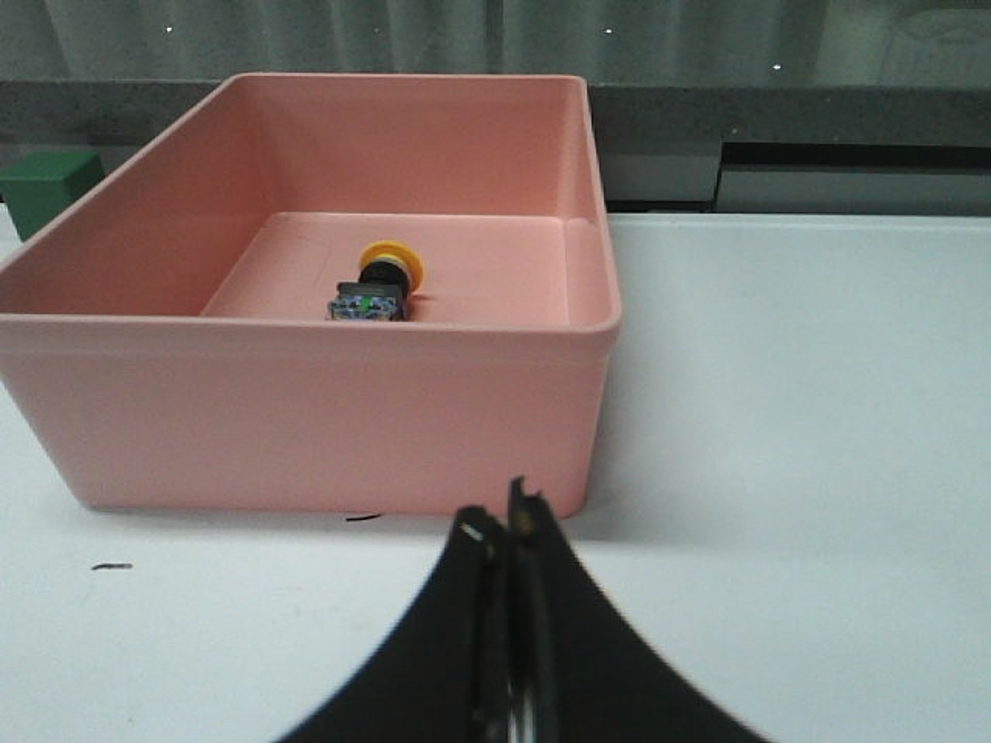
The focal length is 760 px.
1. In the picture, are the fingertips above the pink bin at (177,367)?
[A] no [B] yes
A
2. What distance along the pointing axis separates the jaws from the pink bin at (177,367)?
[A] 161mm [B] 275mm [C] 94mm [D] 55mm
A
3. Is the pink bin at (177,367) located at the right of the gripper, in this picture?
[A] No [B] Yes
A
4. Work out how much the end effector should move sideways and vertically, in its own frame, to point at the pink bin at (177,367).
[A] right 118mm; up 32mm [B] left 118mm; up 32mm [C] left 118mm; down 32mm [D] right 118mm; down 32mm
C
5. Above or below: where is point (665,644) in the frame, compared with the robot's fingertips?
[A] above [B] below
B
